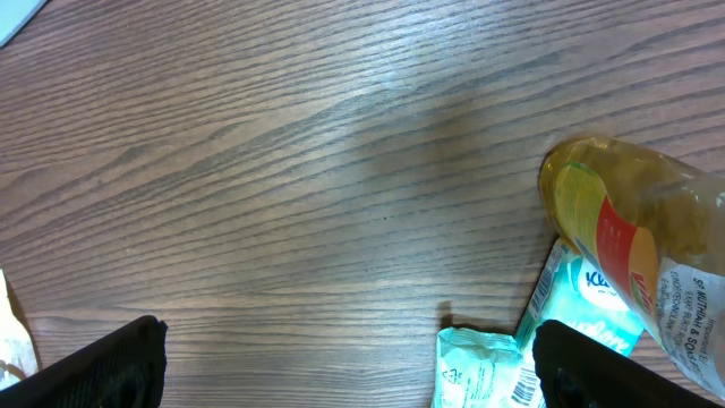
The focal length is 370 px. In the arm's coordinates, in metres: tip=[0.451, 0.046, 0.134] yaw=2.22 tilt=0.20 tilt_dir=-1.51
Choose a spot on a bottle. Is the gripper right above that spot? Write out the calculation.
Bottle: pixel (634, 245)
Going straight down, the gripper lands at: (399, 190)
Gap right in the picture ≈ 0.080 m
Gap up in the picture ≈ 0.015 m, after correcting for the viewing angle (in raw pixels, the point is below the landing spot)
Picture right, in the arm's axes = (cos(yaw), sin(yaw)) = (cos(2.22), sin(2.22)) = (-0.605, 0.797)
Picture up, in the arm's axes = (-sin(yaw), cos(yaw)) = (-0.797, -0.605)
Move = gap right × picture right + gap up × picture up = 0.080 × (-0.605, 0.797) + 0.015 × (-0.797, -0.605) = (-0.060, 0.055) m
New position = tip + move = (0.451, 0.046) + (-0.060, 0.055) = (0.391, 0.101) m
Distance to move = √((-0.060)² + 0.055²) = 0.081 m
Lined up (within 0.02 m)? 0.081 ≥ 0.02, so no
